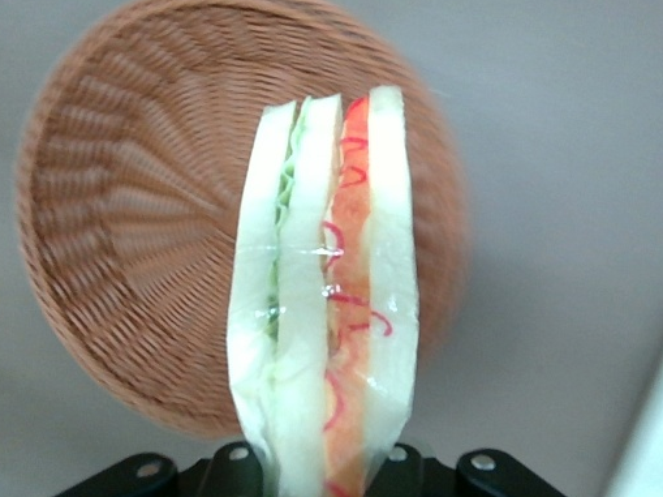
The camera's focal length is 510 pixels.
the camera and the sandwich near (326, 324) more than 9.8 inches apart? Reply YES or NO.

NO

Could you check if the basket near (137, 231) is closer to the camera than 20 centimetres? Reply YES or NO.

NO

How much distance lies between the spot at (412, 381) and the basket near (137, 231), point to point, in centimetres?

I'd say 31.2 centimetres.

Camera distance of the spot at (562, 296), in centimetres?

34.8 centimetres.

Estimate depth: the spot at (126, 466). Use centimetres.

11.3 centimetres or so.

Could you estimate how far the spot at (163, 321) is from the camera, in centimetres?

The spot at (163, 321) sits about 38.7 centimetres away.

